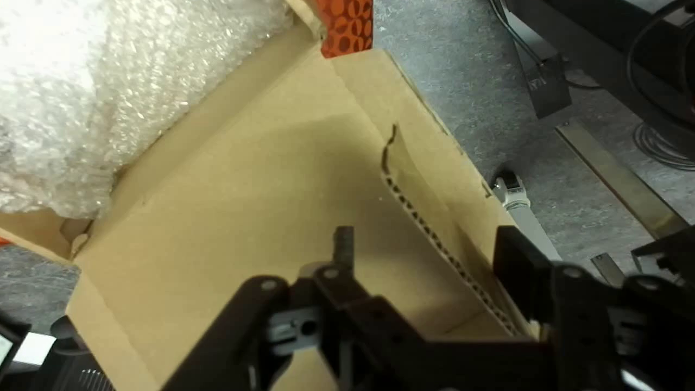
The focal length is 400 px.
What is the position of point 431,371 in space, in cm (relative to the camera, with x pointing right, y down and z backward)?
(1.6, 3.3, -7.5)

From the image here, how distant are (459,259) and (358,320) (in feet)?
0.245

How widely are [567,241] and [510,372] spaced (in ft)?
4.383

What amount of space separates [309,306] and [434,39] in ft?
2.558

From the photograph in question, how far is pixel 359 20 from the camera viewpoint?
322mm

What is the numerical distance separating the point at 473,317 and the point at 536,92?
785 mm

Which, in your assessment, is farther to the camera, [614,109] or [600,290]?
[614,109]

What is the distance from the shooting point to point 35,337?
1334mm

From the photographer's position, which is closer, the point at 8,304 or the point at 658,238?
the point at 658,238

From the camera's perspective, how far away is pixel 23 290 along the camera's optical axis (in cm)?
119.4

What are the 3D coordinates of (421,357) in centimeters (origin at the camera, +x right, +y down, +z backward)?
(1.4, 3.2, -8.0)

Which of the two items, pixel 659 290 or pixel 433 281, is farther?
pixel 433 281

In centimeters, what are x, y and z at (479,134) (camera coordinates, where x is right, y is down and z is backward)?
(31.2, -14.8, -95.4)

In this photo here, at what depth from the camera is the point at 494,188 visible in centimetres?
103.4

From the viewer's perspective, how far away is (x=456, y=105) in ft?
2.940

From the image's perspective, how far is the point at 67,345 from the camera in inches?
22.65

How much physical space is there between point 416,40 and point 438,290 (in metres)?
0.714

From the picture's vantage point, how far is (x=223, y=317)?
0.102 metres

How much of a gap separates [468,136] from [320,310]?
0.905 metres

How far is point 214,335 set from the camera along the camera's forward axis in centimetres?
9.5

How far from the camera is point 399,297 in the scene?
0.177 meters

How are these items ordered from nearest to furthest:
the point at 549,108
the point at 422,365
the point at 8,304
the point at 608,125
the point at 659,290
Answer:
the point at 422,365 → the point at 659,290 → the point at 549,108 → the point at 608,125 → the point at 8,304

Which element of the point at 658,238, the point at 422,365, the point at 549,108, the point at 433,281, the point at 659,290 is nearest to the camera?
the point at 422,365
